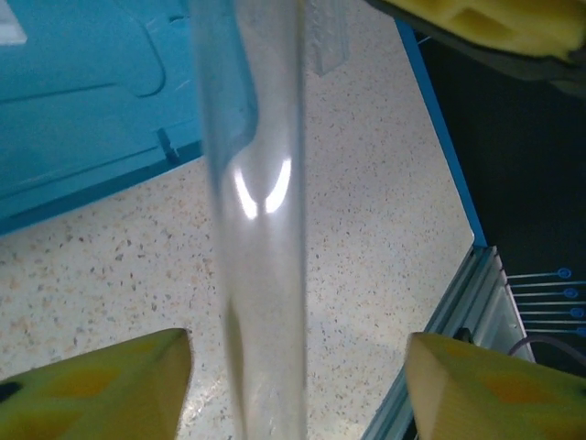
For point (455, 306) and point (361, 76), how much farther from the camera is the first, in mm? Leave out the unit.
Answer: 62
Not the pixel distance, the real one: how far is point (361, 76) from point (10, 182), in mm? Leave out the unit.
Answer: 357
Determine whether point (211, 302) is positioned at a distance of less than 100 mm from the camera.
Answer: no
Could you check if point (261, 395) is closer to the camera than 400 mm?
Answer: yes
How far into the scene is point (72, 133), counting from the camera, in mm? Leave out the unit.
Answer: 184
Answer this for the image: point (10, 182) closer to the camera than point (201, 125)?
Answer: yes
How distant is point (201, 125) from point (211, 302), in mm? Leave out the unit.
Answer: 119
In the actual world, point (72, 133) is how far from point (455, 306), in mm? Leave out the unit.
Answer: 468
